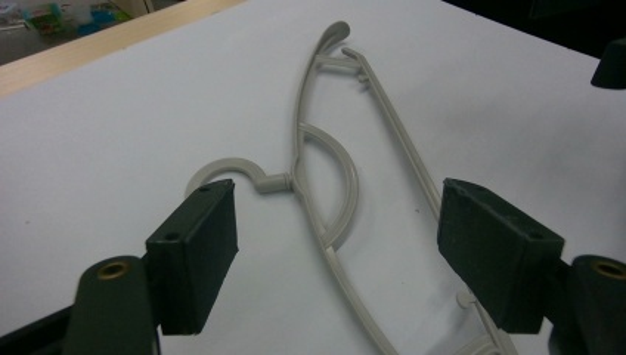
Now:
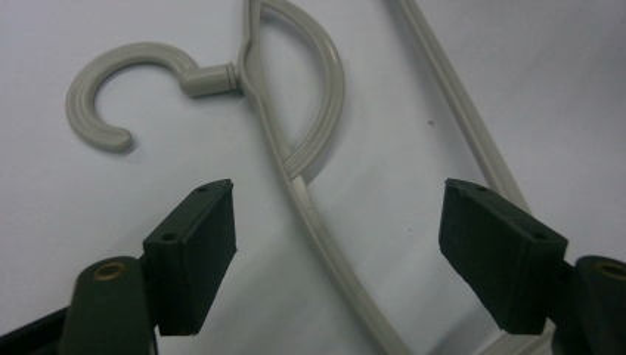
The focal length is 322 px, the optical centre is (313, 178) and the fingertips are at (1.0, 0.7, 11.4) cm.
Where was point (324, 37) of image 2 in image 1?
[343, 151]
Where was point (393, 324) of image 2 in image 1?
[390, 340]
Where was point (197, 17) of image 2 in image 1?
[263, 139]
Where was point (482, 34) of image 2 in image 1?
[453, 148]
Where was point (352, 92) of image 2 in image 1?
[363, 191]
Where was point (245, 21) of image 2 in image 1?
[295, 144]
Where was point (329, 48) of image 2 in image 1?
[347, 157]
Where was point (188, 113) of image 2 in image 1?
[258, 203]
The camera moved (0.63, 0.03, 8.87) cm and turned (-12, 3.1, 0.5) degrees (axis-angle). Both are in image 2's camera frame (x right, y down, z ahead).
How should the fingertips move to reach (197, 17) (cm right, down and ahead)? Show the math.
Same point in image 1: (263, 139)
Lens distortion: small
With the camera's turn undone = (263, 139) rotated by (12, -3.1, -0.5) degrees = (241, 67)
Shift in y = 67 - 17 = 50 px
Pixels from centre = 67 - 178 = -111 px
Depth = (focal length * move down - pixels from centre * move ahead) / shift = (322 * 0.03 - (-111) * 8.87) / 50 = (9.66 - (-984.57)) / 50 = 994.23 / 50 = 19.9 cm
Right of the camera = (x - centre x) * depth / focal length = (197 - 313) * 19.9 / 322 = -7.2 cm
Down from the camera = (y - centre y) * depth / focal length = (17 - 178) * 19.9 / 322 = -9.9 cm
From the fingertips = (right, down, depth) - fingertips = (-7.2, -9.9, 19.9) - (1.0, 0.7, 11.4) = (-8.2, -10.6, 8.5) cm
Would the fingertips close on that exact spot? no
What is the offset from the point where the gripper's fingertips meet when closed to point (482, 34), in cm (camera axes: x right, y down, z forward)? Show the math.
Same point in image 1: (453, 148)
Lens distortion: small
With the camera's turn undone = (453, 148) rotated by (12, -3.1, -0.5) degrees = (438, 78)
Shift in x = 438 - 482 = -44 px
Pixels from centre = 438 - 313 = 125 px
Depth = (focal length * move right - pixels from centre * move ahead) / shift = (322 * 0.63 - 125 * 8.87) / (-44) = (202.86 - 1108.75) / (-44) = -905.89 / (-44) = 20.6 cm
Right of the camera = (x - centre x) * depth / focal length = (482 - 313) * 20.6 / 322 = 10.8 cm
Down from the camera = (y - centre y) * depth / focal length = (34 - 178) * 20.6 / 322 = -9.2 cm
From the fingertips = (right, down, depth) - fingertips = (10.8, -9.2, 20.6) - (1.0, 0.7, 11.4) = (9.8, -9.9, 9.2) cm
Would the fingertips close on that exact spot? no
